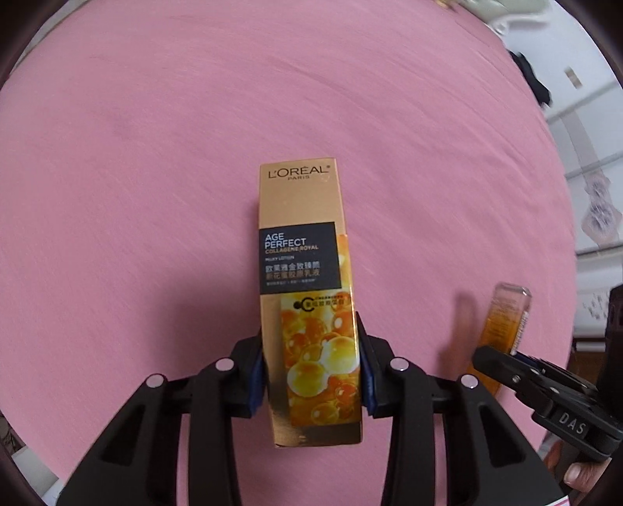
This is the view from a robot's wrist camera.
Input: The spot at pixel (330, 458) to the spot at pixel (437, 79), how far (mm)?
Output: 448 mm
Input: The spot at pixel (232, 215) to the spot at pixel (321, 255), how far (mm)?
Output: 82 mm
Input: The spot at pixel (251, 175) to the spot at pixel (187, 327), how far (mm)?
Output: 107 mm
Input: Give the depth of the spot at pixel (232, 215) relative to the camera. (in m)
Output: 0.144 m
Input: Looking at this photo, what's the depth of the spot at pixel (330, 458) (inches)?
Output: 5.4 in
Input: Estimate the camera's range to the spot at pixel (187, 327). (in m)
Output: 0.128 m
